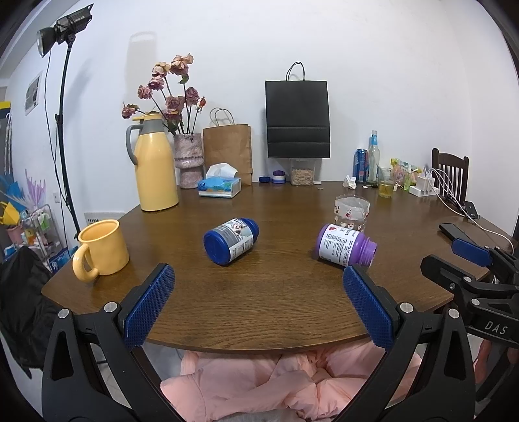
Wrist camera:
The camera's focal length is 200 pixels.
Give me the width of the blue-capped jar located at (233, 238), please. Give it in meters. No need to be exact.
It measures about 0.06 meters.

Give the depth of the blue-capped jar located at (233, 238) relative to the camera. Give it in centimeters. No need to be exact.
Roughly 33 centimeters from the viewpoint.

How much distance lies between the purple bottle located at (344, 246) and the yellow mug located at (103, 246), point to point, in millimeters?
Looks like 407 millimeters.

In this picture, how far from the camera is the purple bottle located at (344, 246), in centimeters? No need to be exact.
About 29 centimeters from the camera.

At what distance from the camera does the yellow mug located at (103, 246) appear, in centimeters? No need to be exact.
27 centimeters from the camera.

